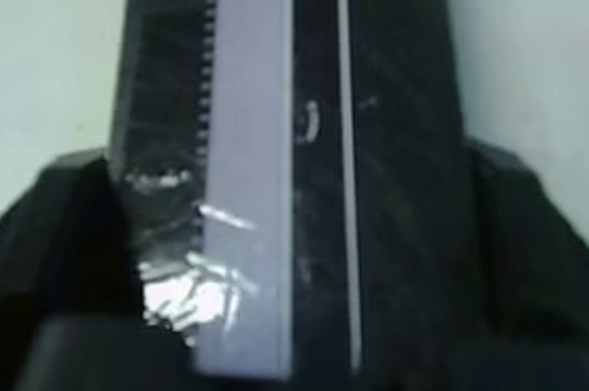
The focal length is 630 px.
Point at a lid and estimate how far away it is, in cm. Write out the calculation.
Pixel: (290, 88)
Endpoints: (109, 158), (459, 116)
Apparent size = sqrt((459 - 109)**2 + (158 - 116)**2) = 353 px
Physical size ~ 5.3 cm
Distance from the camera = focal length * physical size / apparent size = 630 * 5.3 / 353 = 9.5 cm
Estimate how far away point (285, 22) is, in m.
0.099
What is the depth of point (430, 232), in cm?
8.4
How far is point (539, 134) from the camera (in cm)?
11.4
